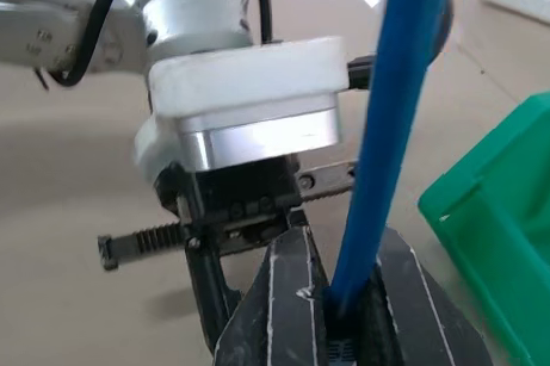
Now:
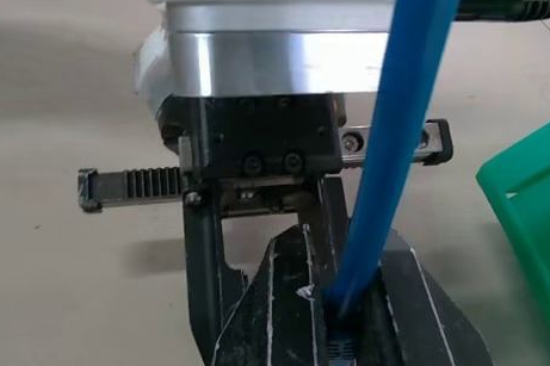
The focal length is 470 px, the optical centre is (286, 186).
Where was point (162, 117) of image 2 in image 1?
[160, 186]
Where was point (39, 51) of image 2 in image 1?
[42, 142]
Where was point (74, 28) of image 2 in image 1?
[69, 117]
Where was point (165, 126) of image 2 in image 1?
[162, 192]
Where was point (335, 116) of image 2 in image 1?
[291, 165]
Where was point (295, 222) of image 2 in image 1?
hidden
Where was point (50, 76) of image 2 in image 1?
[55, 163]
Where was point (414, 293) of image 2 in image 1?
on the gripper
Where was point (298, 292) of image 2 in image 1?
on the gripper
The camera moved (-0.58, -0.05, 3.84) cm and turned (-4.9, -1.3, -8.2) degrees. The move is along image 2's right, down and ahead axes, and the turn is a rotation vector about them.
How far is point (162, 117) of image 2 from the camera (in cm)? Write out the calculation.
Match in image 1: (160, 186)
Lens distortion: small
Corrected for the turn = (160, 186) rotated by (4.9, 1.3, 8.2) degrees = (175, 129)
Disparity in x = 175 - 162 = 13 px
Pixels from centre = 175 - 286 = -111 px
Depth = (focal length * move right - pixels from centre * move ahead) / disparity = (470 * (-0.58) - (-111) * 3.84) / 13 = (-272.6 - (-426.24)) / 13 = 153.64 / 13 = 11.8 cm
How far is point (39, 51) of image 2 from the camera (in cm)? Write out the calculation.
Match in image 1: (42, 142)
Lens distortion: small
Corrected for the turn = (42, 142) rotated by (4.9, 1.3, 8.2) degrees = (63, 68)
Disparity in x = 63 - 39 = 24 px
Pixels from centre = 63 - 286 = -223 px
Depth = (focal length * move right - pixels from centre * move ahead) / disparity = (470 * (-0.58) - (-223) * 3.84) / 24 = (-272.6 - (-856.32)) / 24 = 583.72 / 24 = 24.3 cm
